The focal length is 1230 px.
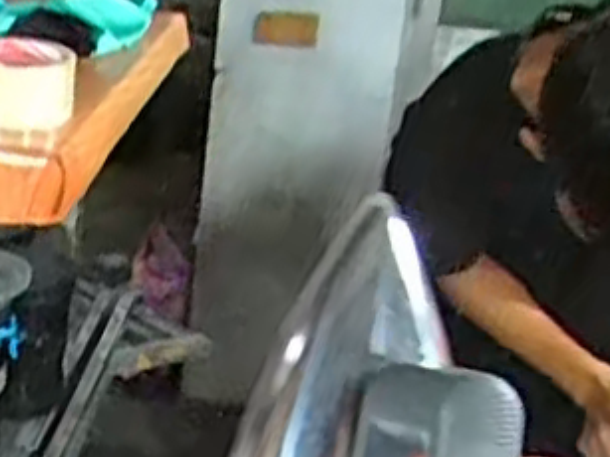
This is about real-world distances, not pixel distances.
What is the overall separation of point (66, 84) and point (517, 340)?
651mm

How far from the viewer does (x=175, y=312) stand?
2707 mm

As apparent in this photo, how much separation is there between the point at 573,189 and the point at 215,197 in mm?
1419

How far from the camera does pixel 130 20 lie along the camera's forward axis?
3.769 ft

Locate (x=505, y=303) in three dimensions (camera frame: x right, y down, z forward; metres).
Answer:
(0.214, 0.080, 1.341)

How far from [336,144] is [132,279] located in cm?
58.9

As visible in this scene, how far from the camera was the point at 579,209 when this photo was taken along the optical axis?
1141 millimetres

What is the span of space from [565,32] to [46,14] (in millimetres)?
481

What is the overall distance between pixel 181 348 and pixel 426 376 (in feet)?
4.404

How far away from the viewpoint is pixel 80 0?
1.115 m

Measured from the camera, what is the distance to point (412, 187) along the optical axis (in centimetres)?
136.5

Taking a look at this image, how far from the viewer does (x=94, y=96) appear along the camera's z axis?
3.347 feet

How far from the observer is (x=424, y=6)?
2.231 metres

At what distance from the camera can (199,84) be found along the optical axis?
268.3cm

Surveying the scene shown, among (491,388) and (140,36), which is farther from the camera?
(140,36)

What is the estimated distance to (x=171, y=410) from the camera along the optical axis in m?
2.764

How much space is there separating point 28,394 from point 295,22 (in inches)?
49.60

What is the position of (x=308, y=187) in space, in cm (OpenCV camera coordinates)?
(0.6, -7.9, 239.9)

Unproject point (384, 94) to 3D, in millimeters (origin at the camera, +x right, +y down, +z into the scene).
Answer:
(149, -255, 2356)
